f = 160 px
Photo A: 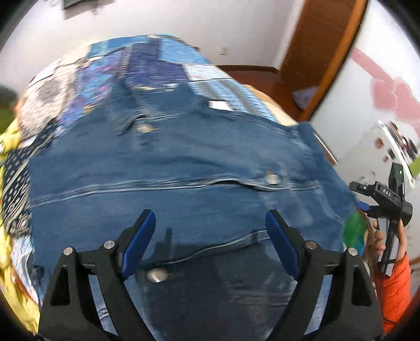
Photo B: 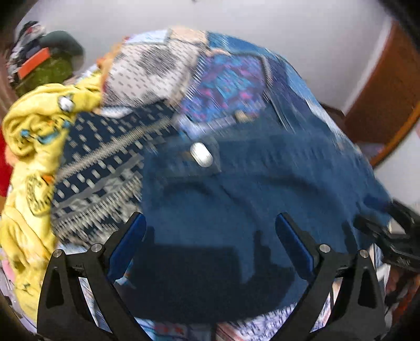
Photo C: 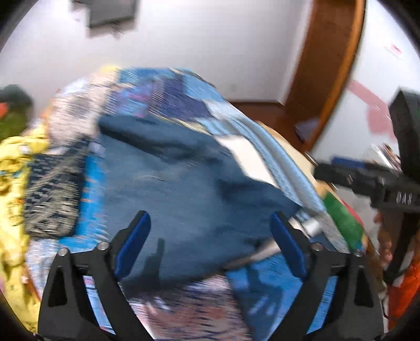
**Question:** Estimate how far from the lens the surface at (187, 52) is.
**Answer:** 108.4 cm

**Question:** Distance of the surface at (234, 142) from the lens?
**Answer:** 38.8 cm

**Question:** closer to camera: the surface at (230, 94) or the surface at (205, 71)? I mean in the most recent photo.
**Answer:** the surface at (205, 71)

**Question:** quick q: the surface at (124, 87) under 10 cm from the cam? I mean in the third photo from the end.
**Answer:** no

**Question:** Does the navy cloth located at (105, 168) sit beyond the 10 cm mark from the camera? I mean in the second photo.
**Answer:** yes

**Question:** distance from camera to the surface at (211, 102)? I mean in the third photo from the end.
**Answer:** 30.8 cm

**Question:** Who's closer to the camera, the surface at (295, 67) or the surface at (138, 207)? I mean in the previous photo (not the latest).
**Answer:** the surface at (138, 207)

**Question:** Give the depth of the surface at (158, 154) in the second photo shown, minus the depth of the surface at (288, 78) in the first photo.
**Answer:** -136.3 cm

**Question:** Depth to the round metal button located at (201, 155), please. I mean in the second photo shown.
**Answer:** 18.0 cm

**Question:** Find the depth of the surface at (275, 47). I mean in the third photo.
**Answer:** 131.6 cm

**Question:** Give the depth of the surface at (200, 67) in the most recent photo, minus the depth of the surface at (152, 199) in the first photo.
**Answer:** 107.2 cm

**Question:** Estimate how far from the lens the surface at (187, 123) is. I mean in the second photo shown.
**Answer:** 29.4 cm

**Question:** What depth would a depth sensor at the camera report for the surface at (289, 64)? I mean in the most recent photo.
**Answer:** 156.4 cm

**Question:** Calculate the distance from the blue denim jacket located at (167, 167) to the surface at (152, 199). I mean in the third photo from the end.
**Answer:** 4.7 cm

